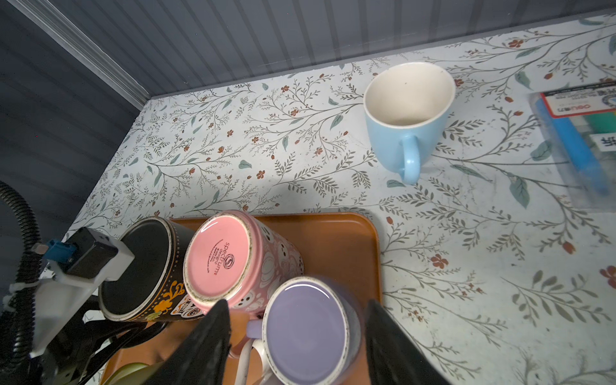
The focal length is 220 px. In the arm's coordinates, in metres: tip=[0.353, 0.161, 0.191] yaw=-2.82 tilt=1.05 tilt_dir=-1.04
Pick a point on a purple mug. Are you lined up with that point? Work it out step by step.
Purple mug: at (306, 334)
Going straight down, the gripper lands at: (335, 317)
Error right in the image ≈ -0.024 m
Error up in the image ≈ -0.010 m
Image right, in the arm's axes = (cos(yaw), sin(yaw)) = (cos(-2.82), sin(-2.82)) = (-0.949, -0.316)
Image up, in the arm's axes = (-sin(yaw), cos(yaw)) = (0.316, -0.949)
Move = error right × image right + error up × image up = -0.024 × (-0.949, -0.316) + (-0.010) × (0.316, -0.949) = (0.020, 0.017) m
Target = tip + move = (0.353, 0.161) + (0.020, 0.017) = (0.373, 0.178) m
Distance to move = √(0.020² + 0.017²) = 0.026 m
Lined up (within 0.02 m)? 0.026 ≥ 0.02, so no
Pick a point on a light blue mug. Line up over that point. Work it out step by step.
Light blue mug: at (409, 95)
Going straight down, the gripper lands at: (335, 317)
Error right in the image ≈ 0.108 m
Error up in the image ≈ 0.213 m
Image right, in the arm's axes = (cos(yaw), sin(yaw)) = (cos(-2.82), sin(-2.82)) = (-0.949, -0.316)
Image up, in the arm's axes = (-sin(yaw), cos(yaw)) = (0.316, -0.949)
Move = error right × image right + error up × image up = 0.108 × (-0.949, -0.316) + 0.213 × (0.316, -0.949) = (-0.035, -0.236) m
Target = tip + move = (0.353, 0.161) + (-0.035, -0.236) = (0.318, -0.075) m
Distance to move = √((-0.035)² + (-0.236)²) = 0.239 m
Lined up already (within 0.02 m)? 0.239 ≥ 0.02, so no
